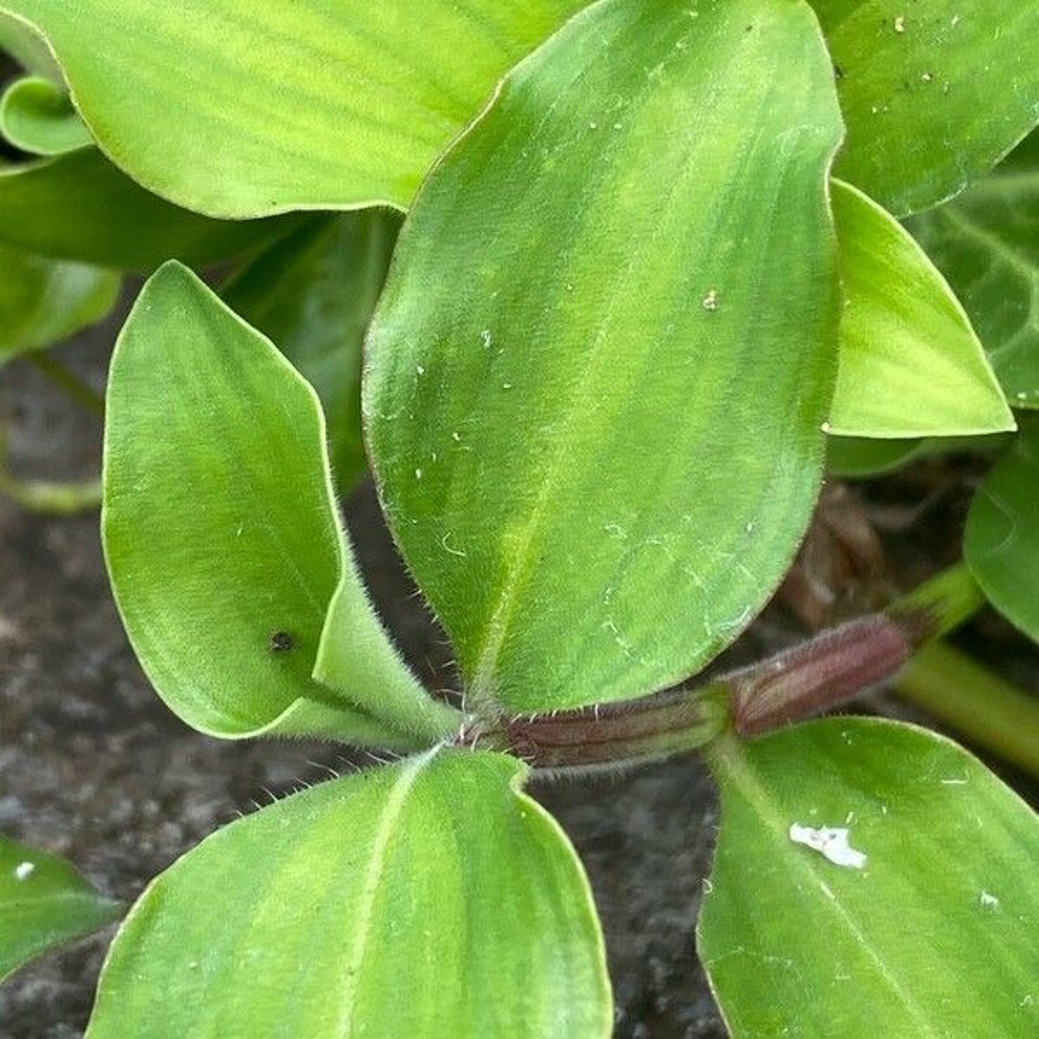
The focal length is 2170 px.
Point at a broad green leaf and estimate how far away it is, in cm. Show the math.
Location: (367, 916)
Endpoints: (113, 953), (586, 890)
Apparent size = sqrt((586 - 113)^2 + (953 - 890)^2) = 477 px
Real size: about 3.3 cm
Distance from the camera = focal length * real size / apparent size = 2170 * 3.3 / 477 = 15.0 cm
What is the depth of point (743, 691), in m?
0.182
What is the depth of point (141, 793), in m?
0.224
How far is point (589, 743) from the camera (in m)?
0.171
